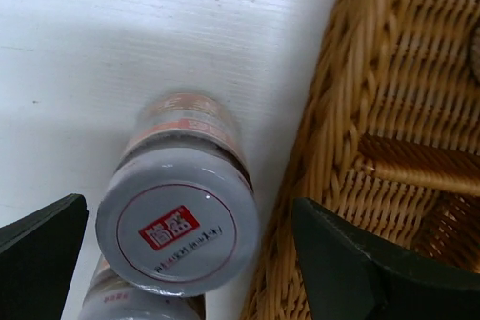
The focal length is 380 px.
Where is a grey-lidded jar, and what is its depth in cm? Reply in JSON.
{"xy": [176, 223], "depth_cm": 13.5}
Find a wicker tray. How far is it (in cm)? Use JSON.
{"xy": [396, 101], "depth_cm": 20.7}
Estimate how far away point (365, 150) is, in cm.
17.9
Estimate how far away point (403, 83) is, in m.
0.20
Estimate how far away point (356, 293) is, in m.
0.09
